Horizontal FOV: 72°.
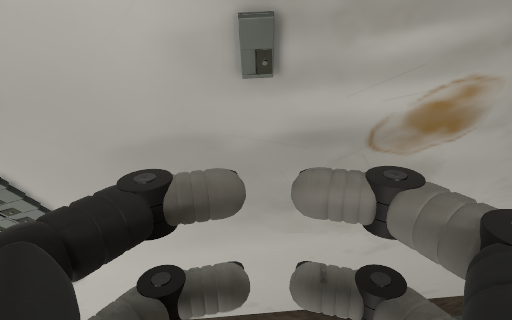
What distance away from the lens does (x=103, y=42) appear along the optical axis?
0.460ft

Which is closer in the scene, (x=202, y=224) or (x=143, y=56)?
(x=143, y=56)

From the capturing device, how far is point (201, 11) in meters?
0.131

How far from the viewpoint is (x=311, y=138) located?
7.72 inches

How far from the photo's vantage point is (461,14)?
13.7 centimetres

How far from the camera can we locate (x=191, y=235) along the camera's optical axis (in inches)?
11.61

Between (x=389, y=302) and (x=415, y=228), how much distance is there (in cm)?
3.2

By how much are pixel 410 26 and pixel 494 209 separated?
88 millimetres

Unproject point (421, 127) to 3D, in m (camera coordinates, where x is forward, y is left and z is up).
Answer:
(0.192, -0.090, 0.018)

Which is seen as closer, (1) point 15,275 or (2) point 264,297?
(1) point 15,275

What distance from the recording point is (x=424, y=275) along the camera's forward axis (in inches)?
16.47

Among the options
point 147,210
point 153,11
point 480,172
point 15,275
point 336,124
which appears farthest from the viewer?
point 480,172

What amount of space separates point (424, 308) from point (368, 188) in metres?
0.039

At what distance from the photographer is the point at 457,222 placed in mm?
79

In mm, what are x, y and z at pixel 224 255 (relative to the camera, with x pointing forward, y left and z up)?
(336, 30, -91)

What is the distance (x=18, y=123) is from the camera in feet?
0.577

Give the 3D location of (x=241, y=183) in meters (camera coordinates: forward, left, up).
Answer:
(0.108, 0.004, -0.007)

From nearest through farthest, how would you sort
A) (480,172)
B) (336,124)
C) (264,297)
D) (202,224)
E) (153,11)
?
1. (153,11)
2. (336,124)
3. (480,172)
4. (202,224)
5. (264,297)

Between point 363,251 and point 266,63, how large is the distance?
25.7 centimetres

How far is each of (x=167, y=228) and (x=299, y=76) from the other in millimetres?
93

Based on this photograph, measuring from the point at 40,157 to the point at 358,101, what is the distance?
177 millimetres

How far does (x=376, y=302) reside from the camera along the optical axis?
0.353 ft

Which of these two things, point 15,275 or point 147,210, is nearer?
point 15,275
